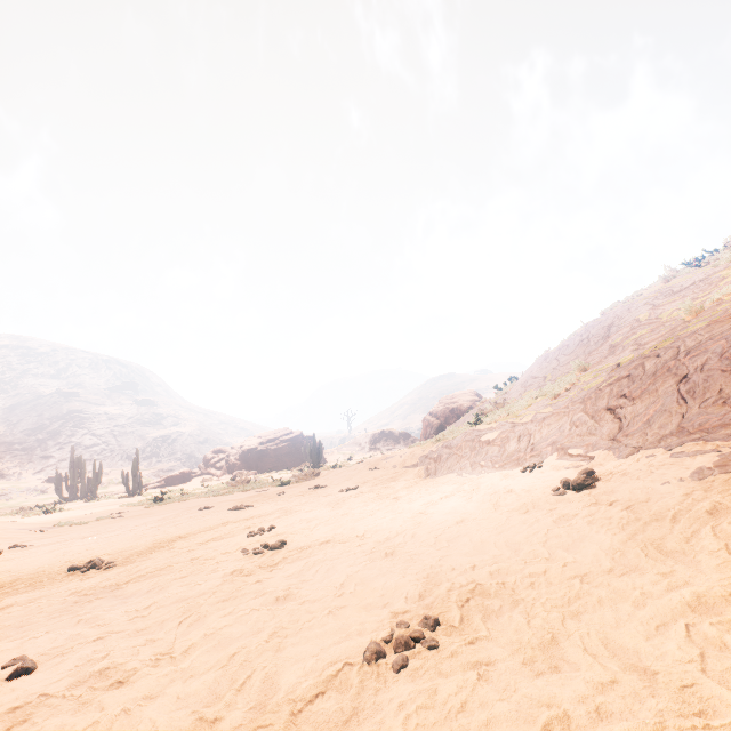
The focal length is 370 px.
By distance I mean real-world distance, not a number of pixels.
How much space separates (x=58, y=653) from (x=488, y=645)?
3306mm

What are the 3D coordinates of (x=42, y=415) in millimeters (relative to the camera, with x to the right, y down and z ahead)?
(-63728, 9813, 72188)

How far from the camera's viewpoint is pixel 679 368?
5.92m

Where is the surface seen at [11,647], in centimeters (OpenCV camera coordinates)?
(-307, 244, 317)

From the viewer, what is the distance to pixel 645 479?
4375 mm

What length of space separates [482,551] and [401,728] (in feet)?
8.42

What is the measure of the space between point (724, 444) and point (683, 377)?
1836mm

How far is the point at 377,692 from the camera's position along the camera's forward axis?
1.94 m

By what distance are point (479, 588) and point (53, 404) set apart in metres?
97.6

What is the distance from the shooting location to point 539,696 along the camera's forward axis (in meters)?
1.73

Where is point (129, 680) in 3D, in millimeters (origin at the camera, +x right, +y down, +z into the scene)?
(-1528, 2038, 2367)

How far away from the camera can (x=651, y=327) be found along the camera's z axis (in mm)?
9500

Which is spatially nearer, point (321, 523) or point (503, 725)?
point (503, 725)

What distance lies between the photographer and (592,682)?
70.0 inches

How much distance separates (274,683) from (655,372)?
717 centimetres

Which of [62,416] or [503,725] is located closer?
[503,725]

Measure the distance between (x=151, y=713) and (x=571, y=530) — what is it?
3.83 meters

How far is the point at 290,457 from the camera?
42.6m

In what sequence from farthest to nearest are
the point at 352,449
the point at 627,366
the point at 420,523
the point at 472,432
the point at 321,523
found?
the point at 352,449 > the point at 472,432 > the point at 627,366 > the point at 321,523 > the point at 420,523

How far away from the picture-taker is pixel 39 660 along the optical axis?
284 centimetres

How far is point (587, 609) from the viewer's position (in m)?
2.47

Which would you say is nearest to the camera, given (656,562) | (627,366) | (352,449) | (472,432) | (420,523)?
(656,562)
